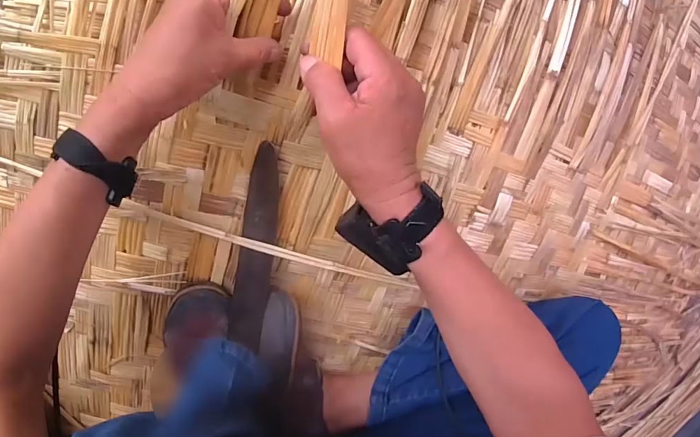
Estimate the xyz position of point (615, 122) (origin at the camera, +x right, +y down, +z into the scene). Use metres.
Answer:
(0.352, -0.113, 0.475)

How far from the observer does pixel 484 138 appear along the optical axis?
0.443 meters

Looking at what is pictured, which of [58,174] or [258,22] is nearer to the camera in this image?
[58,174]

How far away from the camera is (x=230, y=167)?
382mm

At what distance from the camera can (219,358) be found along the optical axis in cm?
30.5

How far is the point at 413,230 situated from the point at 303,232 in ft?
0.519

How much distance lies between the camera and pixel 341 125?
11.04 inches

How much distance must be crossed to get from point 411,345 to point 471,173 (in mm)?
215

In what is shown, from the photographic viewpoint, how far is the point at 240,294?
0.419m

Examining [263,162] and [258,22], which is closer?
[258,22]

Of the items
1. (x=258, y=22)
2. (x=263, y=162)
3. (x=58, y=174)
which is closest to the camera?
(x=58, y=174)

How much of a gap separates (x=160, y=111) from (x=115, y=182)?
0.185 feet

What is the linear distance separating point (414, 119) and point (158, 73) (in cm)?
17.8

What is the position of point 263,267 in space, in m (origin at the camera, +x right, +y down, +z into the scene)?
(-0.084, 0.048, 0.414)

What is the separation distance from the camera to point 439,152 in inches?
17.07

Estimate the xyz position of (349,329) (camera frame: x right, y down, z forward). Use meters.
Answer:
(0.002, 0.134, 0.508)

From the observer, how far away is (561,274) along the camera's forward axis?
577 millimetres

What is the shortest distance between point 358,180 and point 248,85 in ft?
0.418

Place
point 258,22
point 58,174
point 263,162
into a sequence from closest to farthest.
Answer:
point 58,174 < point 258,22 < point 263,162

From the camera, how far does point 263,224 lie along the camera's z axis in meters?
0.401

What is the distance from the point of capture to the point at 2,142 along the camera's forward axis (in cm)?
30.4

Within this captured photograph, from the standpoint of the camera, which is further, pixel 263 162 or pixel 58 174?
pixel 263 162

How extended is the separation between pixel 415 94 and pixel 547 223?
1.068 ft
